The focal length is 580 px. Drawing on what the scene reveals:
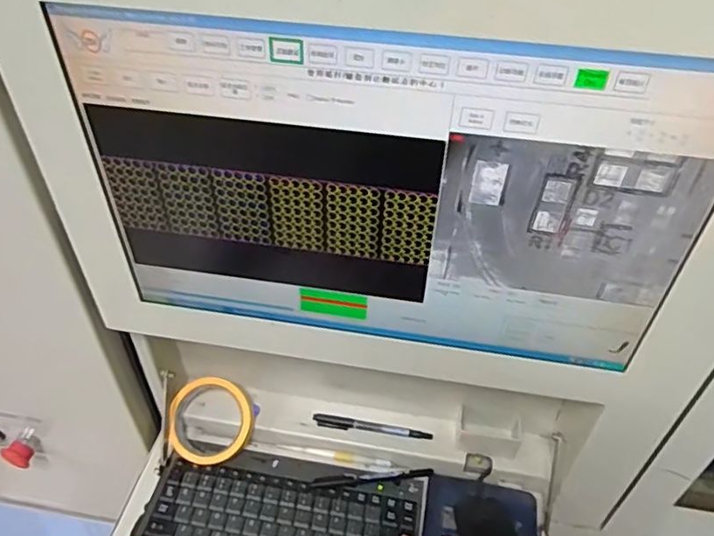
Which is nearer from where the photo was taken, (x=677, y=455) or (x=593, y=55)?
(x=593, y=55)

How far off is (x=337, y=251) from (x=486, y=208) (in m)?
0.114

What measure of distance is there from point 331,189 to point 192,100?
0.346 ft

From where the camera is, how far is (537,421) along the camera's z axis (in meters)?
0.647

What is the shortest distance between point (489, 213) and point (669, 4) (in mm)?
152

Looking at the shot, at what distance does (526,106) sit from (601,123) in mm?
44

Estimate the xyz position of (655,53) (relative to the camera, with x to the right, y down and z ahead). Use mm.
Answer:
(155, -112, 299)

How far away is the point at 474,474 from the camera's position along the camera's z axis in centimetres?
66.3

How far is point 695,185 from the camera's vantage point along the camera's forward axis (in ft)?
1.131

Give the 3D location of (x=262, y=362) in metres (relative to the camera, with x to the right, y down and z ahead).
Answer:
(-0.116, 0.116, 0.708)

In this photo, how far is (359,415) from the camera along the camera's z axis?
673 mm

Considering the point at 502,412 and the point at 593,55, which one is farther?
the point at 502,412

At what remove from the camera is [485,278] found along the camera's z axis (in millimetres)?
423

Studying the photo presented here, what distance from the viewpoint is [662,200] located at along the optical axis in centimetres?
35.5

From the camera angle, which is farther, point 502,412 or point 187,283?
point 502,412

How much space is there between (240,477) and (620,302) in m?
0.455

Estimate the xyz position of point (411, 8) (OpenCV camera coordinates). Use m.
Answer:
(0.028, -0.133, 0.294)

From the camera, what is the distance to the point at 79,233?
1.557 ft

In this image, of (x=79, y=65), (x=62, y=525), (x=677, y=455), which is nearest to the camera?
(x=79, y=65)

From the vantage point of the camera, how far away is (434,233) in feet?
1.319

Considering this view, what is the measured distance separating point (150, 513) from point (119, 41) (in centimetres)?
49.3

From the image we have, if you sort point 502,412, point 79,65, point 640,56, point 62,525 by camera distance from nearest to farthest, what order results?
point 640,56
point 79,65
point 502,412
point 62,525

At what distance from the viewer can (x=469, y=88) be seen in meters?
0.327
